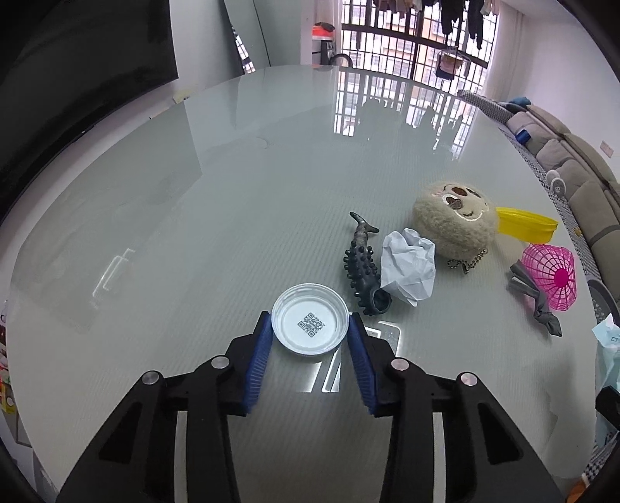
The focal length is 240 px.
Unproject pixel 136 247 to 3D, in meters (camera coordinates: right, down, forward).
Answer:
(-0.148, -0.010, 0.162)

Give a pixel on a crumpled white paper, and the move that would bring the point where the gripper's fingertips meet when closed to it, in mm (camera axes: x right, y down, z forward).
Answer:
(407, 267), offset (54, -30, -7)

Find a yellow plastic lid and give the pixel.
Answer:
[527,224]

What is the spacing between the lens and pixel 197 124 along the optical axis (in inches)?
12.46

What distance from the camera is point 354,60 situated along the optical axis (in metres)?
2.641

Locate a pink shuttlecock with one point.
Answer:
(550,275)

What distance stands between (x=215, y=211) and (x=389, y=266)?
0.143 m

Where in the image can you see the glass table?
(233, 194)

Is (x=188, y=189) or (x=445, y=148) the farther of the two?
(x=445, y=148)

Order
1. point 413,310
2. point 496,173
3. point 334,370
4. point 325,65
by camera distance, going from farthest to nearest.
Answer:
point 325,65
point 496,173
point 413,310
point 334,370

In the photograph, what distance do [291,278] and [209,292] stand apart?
54mm

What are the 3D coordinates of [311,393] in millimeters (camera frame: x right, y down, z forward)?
(0, 69, 108)

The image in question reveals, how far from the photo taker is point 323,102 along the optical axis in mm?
363

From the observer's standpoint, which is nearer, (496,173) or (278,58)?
(496,173)

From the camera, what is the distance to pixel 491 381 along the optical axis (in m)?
0.104

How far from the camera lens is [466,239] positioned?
0.128m

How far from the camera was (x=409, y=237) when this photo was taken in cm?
13.8

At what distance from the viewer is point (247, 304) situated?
13.7 centimetres

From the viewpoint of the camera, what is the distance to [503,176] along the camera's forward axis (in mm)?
255

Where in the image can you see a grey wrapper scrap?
(538, 296)

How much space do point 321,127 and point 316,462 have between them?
1.124 feet

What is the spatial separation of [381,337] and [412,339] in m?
0.020

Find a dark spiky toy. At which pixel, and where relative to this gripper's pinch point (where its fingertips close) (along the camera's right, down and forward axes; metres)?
[362, 267], offset (0.030, -0.030, 0.004)
